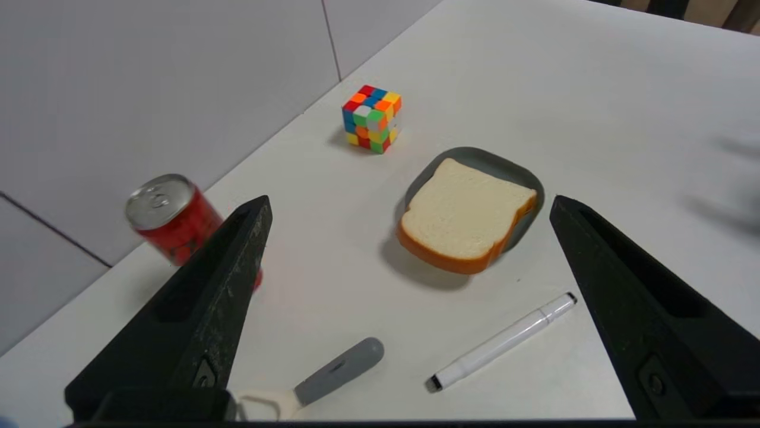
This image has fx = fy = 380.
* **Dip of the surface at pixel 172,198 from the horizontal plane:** 6°
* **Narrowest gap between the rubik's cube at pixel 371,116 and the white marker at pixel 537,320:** 10 inches
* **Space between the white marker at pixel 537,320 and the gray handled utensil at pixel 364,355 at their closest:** 2 inches
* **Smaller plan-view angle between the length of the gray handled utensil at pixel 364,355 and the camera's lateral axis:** 19°
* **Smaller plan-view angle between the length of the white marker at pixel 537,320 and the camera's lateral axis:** 27°
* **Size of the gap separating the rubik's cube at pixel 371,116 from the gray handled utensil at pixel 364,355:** 9 inches
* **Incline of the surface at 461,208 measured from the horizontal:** 10°
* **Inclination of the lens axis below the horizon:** 54°
